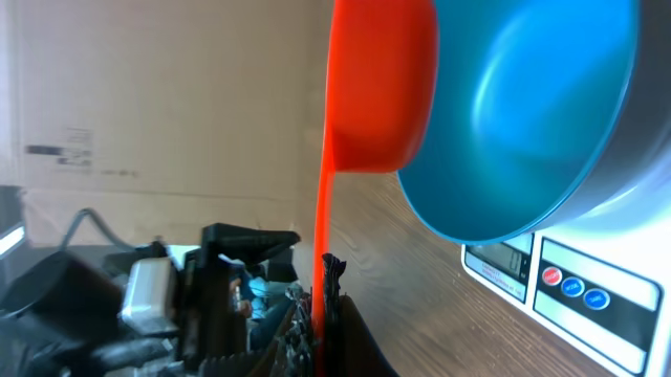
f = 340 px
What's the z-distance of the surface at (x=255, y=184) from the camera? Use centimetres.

96.8

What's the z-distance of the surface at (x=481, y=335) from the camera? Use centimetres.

29.4

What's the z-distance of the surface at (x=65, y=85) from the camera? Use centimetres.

78.8

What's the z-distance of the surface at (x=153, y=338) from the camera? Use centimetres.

26.7

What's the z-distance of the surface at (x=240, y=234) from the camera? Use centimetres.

30.7

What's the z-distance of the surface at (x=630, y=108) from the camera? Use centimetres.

11.4

